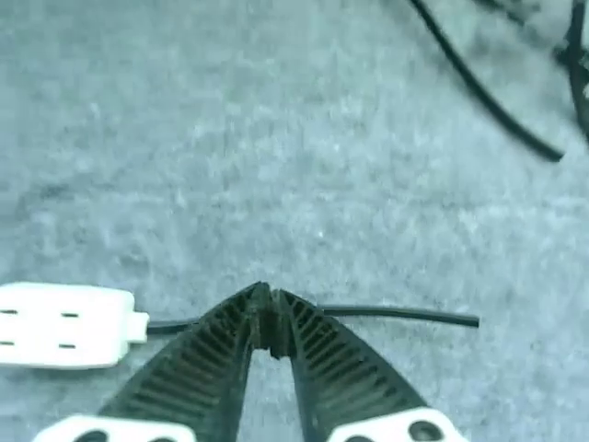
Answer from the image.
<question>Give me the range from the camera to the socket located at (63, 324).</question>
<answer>The socket located at (63, 324) sits about 0.163 m away.</answer>
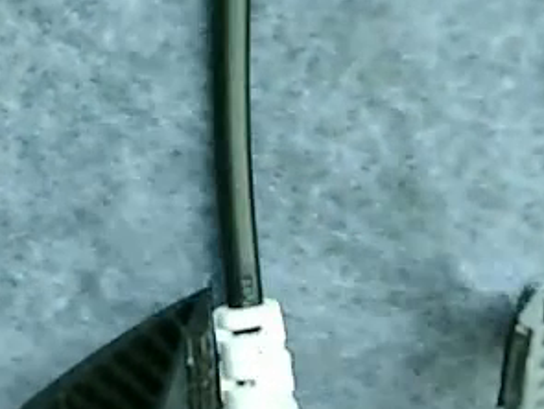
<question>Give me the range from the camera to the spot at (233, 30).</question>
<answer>The spot at (233, 30) sits about 0.113 m away.</answer>
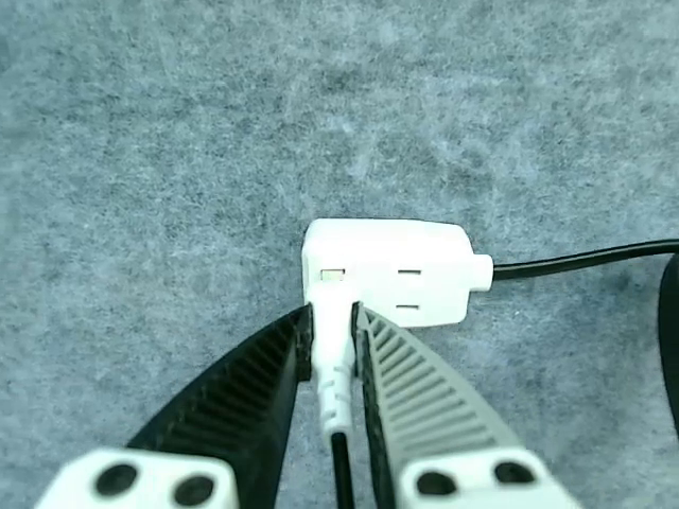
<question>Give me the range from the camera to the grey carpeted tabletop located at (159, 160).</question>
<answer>The grey carpeted tabletop located at (159, 160) sits about 0.148 m away.</answer>
